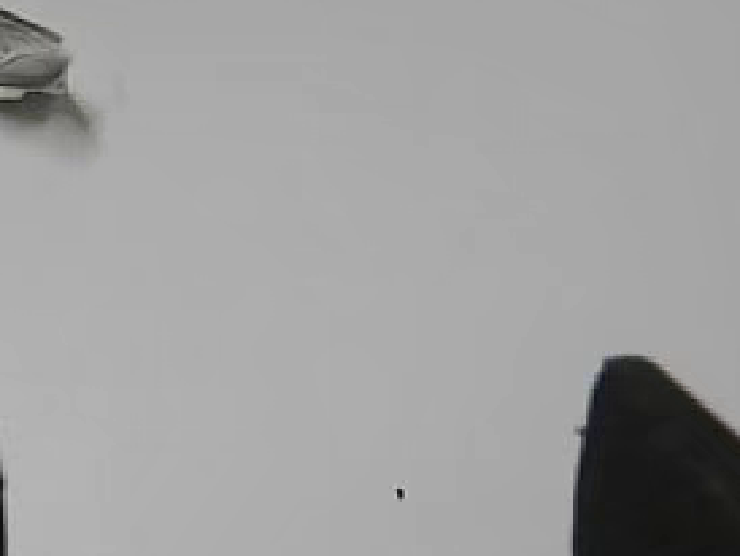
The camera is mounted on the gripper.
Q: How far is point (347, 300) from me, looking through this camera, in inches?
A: 15.7 inches.
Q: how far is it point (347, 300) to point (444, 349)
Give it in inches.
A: 1.3 inches.
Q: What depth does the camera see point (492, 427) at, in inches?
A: 14.9 inches.
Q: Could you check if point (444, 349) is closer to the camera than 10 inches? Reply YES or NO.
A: NO.
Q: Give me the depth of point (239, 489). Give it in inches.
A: 14.3 inches.
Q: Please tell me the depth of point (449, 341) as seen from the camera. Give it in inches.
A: 15.5 inches.
